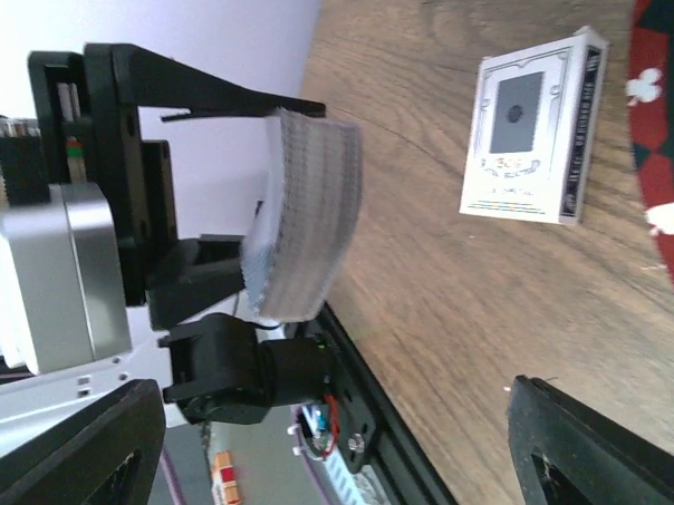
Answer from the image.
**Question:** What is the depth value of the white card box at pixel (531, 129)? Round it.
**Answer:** 0.22 m

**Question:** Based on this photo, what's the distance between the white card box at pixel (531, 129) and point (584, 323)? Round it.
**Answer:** 0.10 m

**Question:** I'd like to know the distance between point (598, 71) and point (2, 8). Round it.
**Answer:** 0.54 m

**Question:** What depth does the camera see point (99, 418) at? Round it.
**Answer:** 0.07 m

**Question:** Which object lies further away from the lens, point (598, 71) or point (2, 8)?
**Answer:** Point (2, 8)

